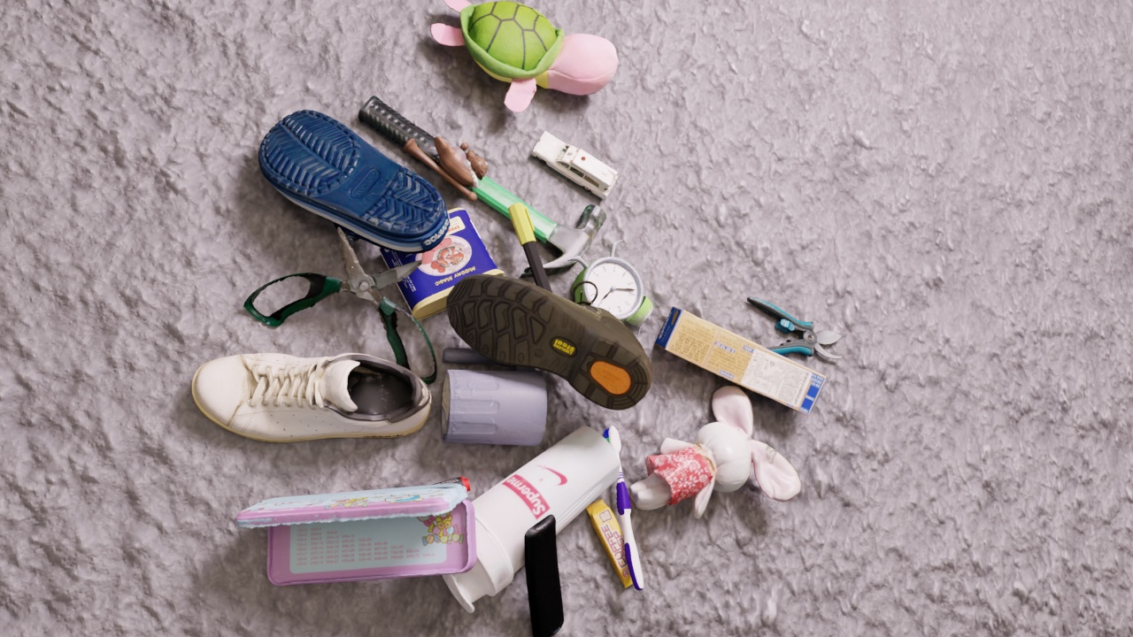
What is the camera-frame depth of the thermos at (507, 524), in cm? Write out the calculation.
Edge pixels: (447, 586), (616, 429)
Real size across the line of sight ≈ 24.6 cm
Size in the image = √((616 − 447)² + (586 − 429)²) = 231 px
Focal length ≈ 810 px
Depth = focal length × real size ÷ size in the image = 810 × 24.6 ÷ 231 = 86.3 cm
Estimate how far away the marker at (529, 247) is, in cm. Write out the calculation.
Edge pixels: (515, 203), (544, 288)
Real size across the line of sight ≈ 10.6 cm
Size in the image = √((544 − 515)² + (288 − 203)²) = 90 px
Depth = focal length × real size ÷ size in the image = 810 × 10.6 ÷ 90 = 95.4 cm
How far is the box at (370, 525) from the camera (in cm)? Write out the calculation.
Edge pixels: (237, 526), (469, 501)
Real size across the line of sight ≈ 21.9 cm
Size in the image = √((469 − 237)² + (526 − 501)²) = 233 px
Depth = focal length × real size ÷ size in the image = 810 × 21.9 ÷ 233 = 76.1 cm
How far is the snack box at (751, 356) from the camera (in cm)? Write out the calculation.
Edge pixels: (663, 325), (816, 398)
Real size across the line of sight ≈ 21.0 cm
Size in the image = √((816 − 663)² + (398 − 325)²) = 170 px
Depth = focal length × real size ÷ size in the image = 810 × 21.0 ÷ 170 = 100.1 cm
